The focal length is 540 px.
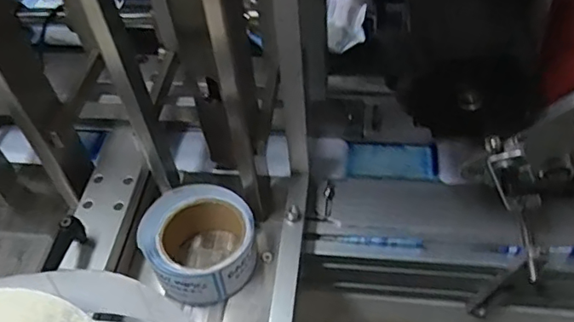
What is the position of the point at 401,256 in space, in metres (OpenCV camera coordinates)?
(0.114, 0.096, 0.542)

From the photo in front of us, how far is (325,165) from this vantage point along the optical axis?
0.607 metres

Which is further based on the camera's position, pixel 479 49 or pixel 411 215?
pixel 411 215

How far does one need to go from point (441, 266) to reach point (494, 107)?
18.5 cm

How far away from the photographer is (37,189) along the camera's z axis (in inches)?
25.30

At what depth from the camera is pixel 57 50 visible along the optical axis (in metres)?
0.634

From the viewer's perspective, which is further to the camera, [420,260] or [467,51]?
[420,260]

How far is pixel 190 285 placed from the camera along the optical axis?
1.608 feet

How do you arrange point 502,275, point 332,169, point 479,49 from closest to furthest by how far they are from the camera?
point 479,49, point 502,275, point 332,169

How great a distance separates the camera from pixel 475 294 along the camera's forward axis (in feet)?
1.801

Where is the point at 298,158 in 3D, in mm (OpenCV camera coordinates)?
(12, -3, 554)

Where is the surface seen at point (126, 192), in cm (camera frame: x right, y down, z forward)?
(-16.2, 3.2, 54.8)

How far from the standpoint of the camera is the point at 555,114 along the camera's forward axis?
0.414m

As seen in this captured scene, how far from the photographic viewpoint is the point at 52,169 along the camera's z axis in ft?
1.776

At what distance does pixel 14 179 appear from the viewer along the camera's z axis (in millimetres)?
624

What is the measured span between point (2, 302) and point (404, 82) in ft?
1.147

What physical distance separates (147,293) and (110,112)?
0.248 m

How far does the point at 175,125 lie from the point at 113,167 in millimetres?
94

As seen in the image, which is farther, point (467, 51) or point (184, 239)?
point (184, 239)

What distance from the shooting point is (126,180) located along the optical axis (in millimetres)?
551

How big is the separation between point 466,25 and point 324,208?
247 mm

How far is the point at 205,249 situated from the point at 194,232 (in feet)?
0.070

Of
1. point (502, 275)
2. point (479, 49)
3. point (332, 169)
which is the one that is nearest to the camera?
point (479, 49)
